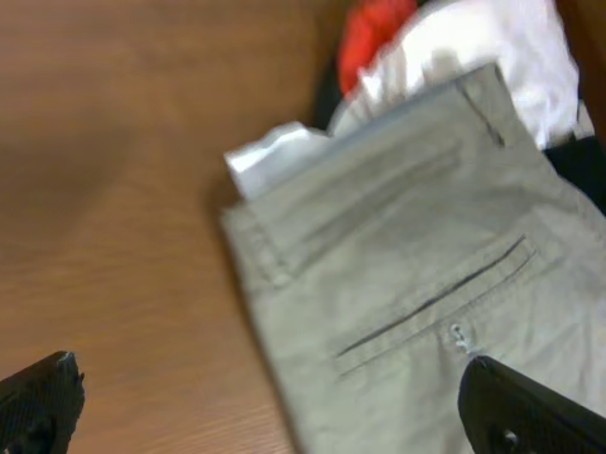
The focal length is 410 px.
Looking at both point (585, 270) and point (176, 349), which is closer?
point (176, 349)

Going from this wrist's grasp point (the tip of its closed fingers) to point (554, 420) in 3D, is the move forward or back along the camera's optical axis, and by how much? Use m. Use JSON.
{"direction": "back", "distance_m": 0.025}

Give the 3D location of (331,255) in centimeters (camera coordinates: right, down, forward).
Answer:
(1.7, 1.8, 25.5)

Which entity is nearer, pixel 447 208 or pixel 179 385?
pixel 179 385

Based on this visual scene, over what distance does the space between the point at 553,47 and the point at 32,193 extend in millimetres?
383

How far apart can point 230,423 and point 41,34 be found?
0.982 feet

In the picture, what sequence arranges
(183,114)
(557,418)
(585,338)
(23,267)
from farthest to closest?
(183,114) → (585,338) → (23,267) → (557,418)

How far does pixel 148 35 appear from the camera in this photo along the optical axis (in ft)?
1.00

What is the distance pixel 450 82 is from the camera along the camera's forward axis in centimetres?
28.8

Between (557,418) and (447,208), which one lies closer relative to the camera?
(557,418)

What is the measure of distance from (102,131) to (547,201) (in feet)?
0.99

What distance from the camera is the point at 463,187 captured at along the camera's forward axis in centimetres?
27.3

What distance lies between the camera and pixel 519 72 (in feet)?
1.02

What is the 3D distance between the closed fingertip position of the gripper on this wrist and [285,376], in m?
0.17

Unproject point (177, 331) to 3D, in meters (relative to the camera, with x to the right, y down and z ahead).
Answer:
(-0.079, 0.066, 0.253)

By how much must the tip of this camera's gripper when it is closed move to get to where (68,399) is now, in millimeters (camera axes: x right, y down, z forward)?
(-44, 4, -8)

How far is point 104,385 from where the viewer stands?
233 mm

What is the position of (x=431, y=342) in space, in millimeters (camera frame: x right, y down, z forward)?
(78, 71, 258)

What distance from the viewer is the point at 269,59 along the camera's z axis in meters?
0.33

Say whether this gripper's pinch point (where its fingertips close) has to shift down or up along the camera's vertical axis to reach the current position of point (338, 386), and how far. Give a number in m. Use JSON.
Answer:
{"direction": "down", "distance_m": 0.064}

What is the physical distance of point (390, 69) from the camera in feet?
1.00

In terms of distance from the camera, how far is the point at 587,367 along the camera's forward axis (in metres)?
0.26

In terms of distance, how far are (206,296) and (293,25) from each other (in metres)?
0.24

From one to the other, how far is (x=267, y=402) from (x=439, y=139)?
0.20 meters

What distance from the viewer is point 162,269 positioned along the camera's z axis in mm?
260

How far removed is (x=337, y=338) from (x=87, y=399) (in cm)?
15.2

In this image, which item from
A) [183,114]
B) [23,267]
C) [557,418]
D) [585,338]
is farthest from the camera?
[183,114]
